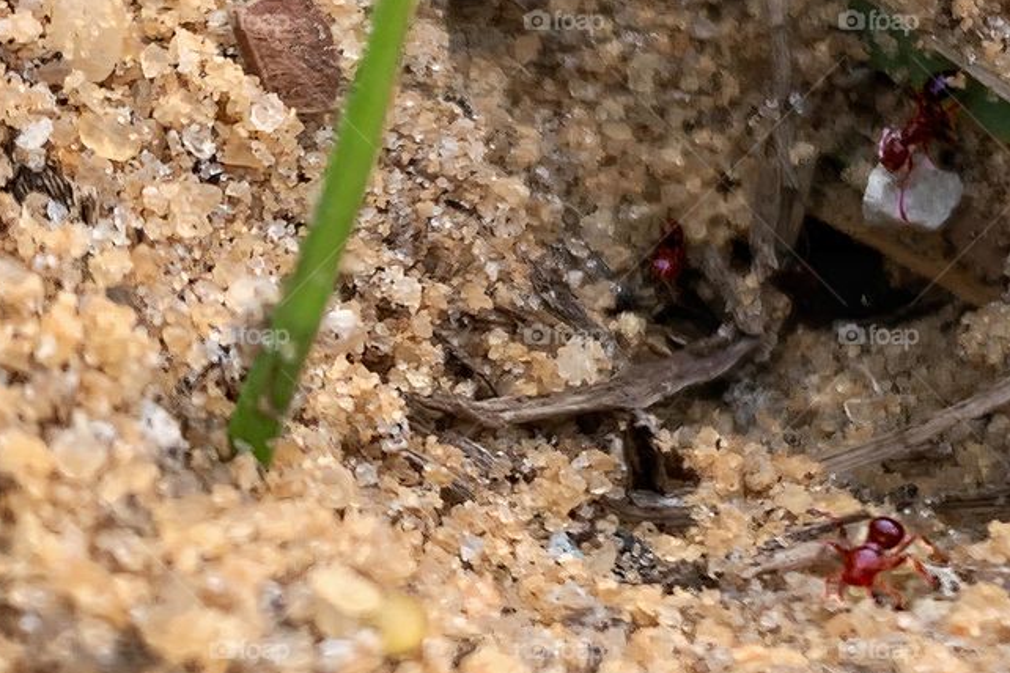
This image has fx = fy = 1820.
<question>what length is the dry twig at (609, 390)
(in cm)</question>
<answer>1</answer>
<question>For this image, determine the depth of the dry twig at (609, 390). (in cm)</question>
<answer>6</answer>
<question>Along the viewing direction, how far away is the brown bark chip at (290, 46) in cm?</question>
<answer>5</answer>
